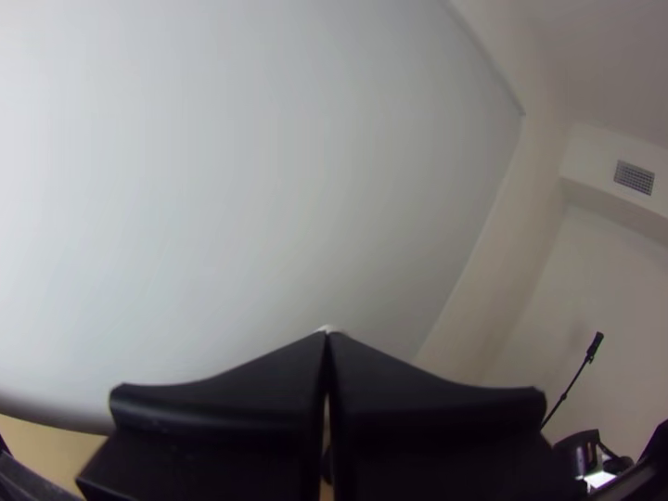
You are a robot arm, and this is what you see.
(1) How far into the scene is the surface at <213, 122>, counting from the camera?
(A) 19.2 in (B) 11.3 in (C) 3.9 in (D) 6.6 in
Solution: (A) 19.2 in
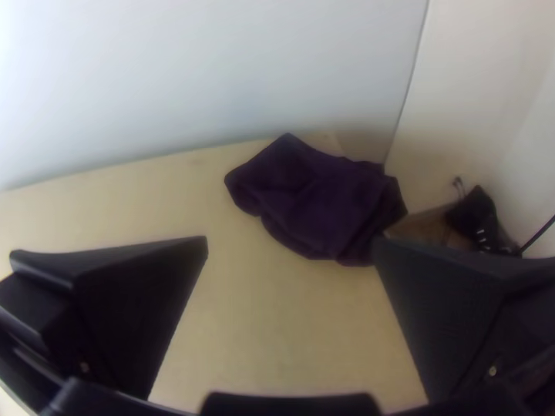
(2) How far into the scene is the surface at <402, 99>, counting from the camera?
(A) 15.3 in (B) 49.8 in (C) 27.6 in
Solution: (C) 27.6 in
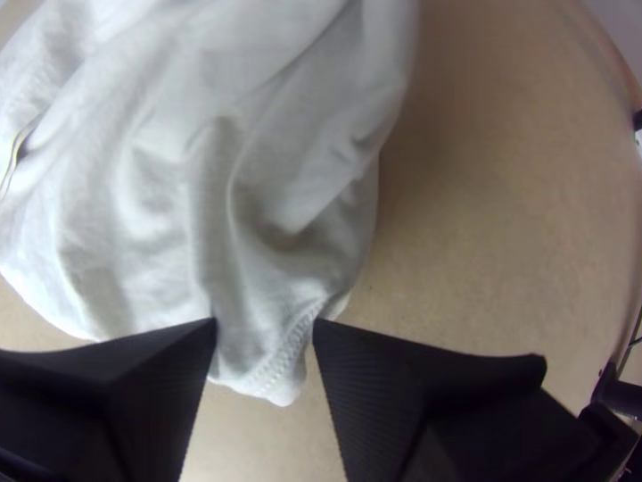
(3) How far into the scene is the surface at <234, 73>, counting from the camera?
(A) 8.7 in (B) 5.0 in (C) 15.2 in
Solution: (B) 5.0 in
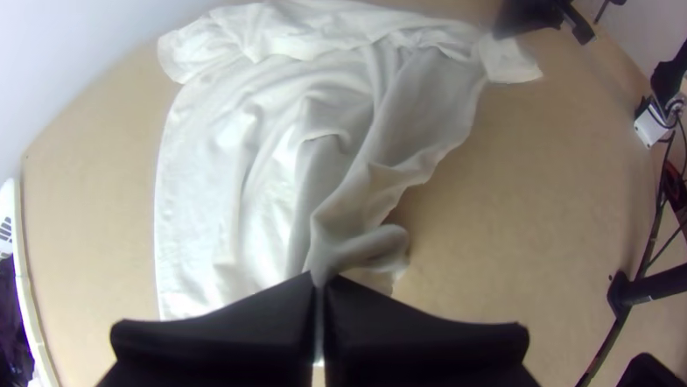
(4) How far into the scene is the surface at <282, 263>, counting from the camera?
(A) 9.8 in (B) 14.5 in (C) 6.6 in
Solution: (A) 9.8 in
